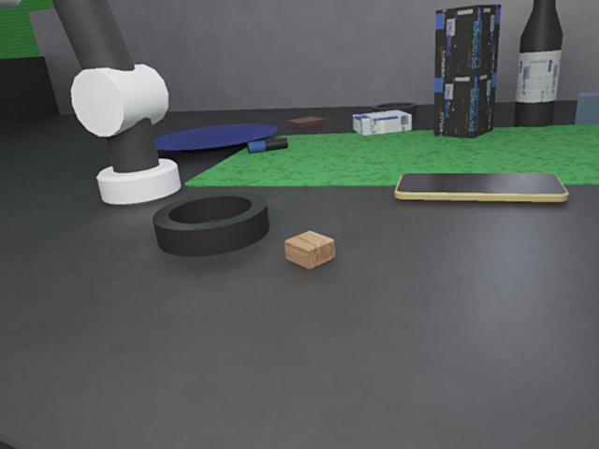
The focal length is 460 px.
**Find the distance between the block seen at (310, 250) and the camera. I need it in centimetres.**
Around 33.4 cm

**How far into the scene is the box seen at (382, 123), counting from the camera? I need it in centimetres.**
Around 80.1 cm

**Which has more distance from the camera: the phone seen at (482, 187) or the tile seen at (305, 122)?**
The tile

